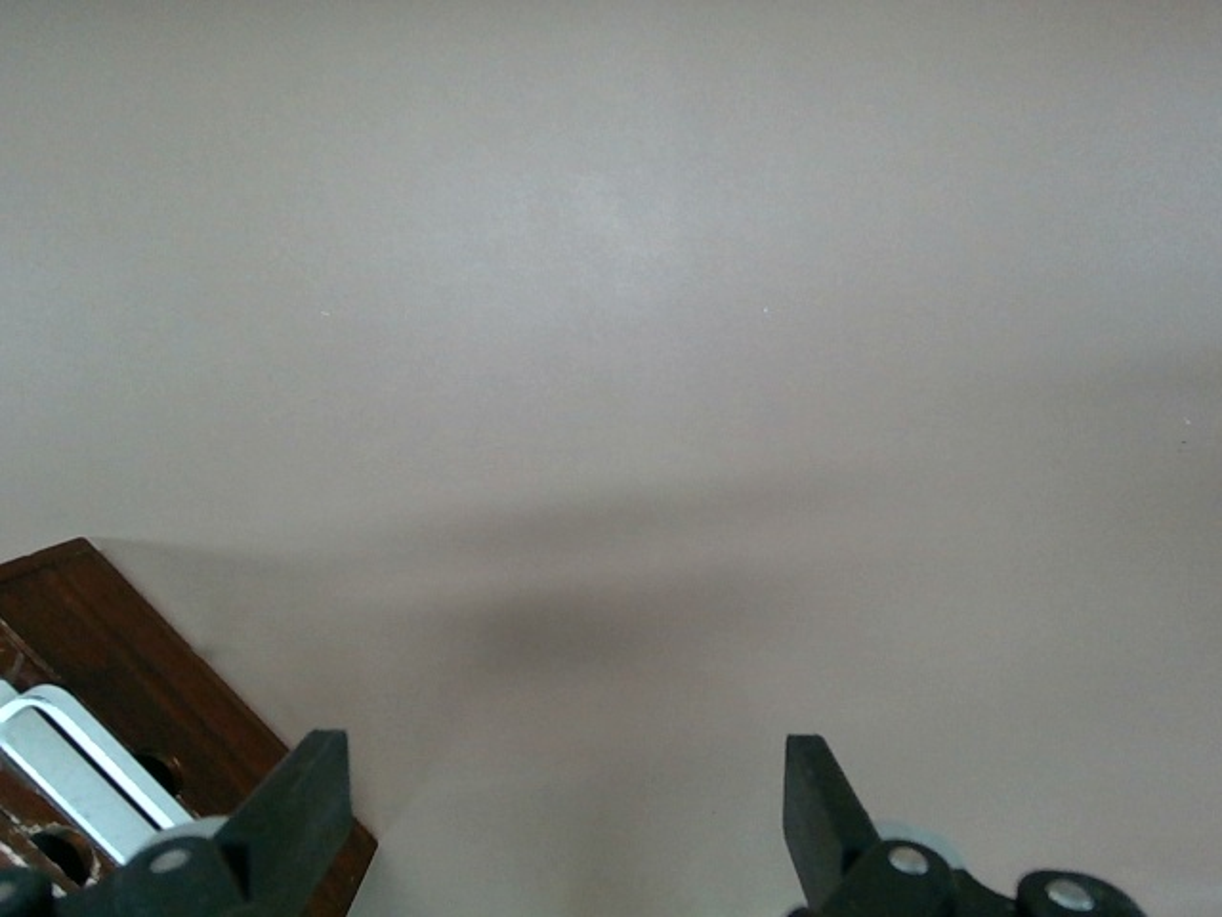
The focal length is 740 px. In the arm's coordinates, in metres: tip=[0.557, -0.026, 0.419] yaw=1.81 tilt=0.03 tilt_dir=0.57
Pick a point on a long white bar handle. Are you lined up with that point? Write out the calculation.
Long white bar handle: at (77, 755)
Spot straight below the gripper: (592, 430)
Offset right in the picture ≈ -0.315 m
Offset up in the picture ≈ -0.169 m
Picture right, in the arm's axes = (cos(yaw), sin(yaw)) = (cos(1.81), sin(1.81)) = (-0.237, 0.972)
Picture up, in the arm's axes = (-sin(yaw), cos(yaw)) = (-0.972, -0.237)
Move = offset right × picture right + offset up × picture up = -0.315 × (-0.237, 0.972) + (-0.169) × (-0.972, -0.237) = (0.239, -0.266) m
Goal = tip + move = (0.557, -0.026) + (0.239, -0.266) = (0.796, -0.292) m
Length of the move = √(0.239² + (-0.266)²) = 0.358 m
Lined up (within 0.02 m)? 0.358 ≥ 0.02, so no
